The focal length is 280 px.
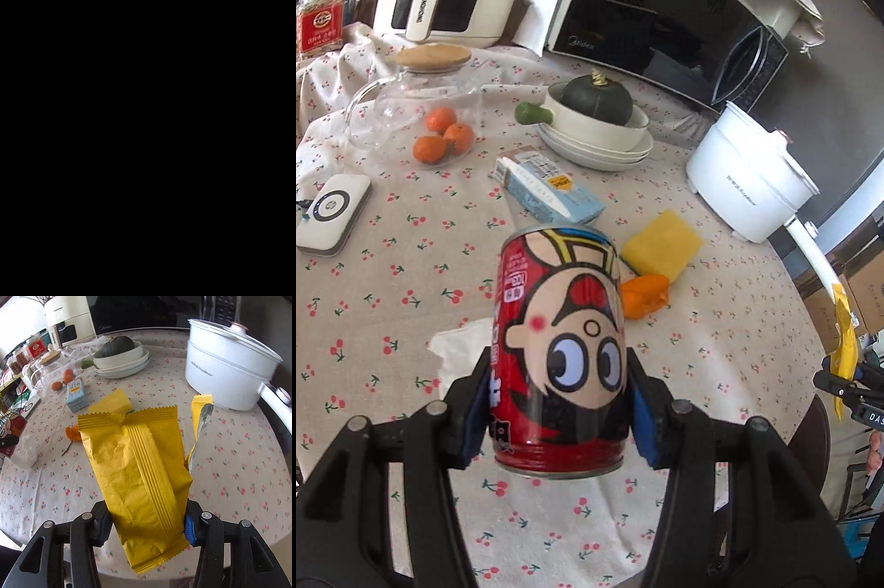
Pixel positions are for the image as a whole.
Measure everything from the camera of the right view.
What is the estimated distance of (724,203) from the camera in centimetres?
40.6

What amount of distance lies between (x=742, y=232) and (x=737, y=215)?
1.43 inches

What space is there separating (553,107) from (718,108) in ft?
1.181

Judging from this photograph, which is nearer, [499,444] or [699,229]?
[499,444]

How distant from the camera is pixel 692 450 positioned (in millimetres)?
62

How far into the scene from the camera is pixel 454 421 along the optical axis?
68mm

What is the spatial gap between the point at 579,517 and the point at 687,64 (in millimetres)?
619

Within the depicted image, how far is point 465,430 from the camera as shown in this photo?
0.217ft

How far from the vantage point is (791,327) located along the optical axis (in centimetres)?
38.8

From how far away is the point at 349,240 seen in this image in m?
0.175

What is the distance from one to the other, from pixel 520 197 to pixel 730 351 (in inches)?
11.17

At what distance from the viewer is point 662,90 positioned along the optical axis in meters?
0.418

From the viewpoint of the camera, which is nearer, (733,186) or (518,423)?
(518,423)

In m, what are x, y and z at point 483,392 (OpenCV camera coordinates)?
(-0.035, 0.034, 0.085)

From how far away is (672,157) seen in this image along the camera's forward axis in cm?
49.2

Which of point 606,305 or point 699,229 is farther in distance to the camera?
point 699,229

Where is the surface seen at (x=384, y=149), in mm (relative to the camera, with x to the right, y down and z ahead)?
(-242, -174, 231)
